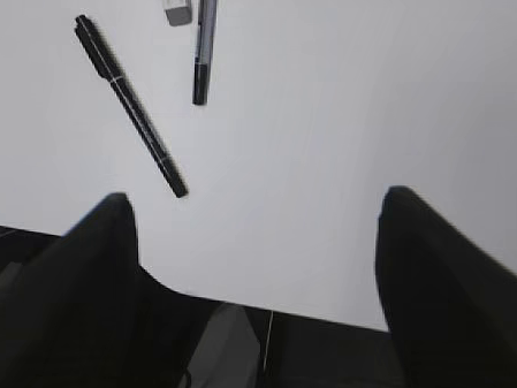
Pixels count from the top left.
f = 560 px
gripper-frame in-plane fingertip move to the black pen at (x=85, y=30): 11.1 cm left, 3.1 cm down.
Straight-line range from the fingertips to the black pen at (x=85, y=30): 29.4 cm.
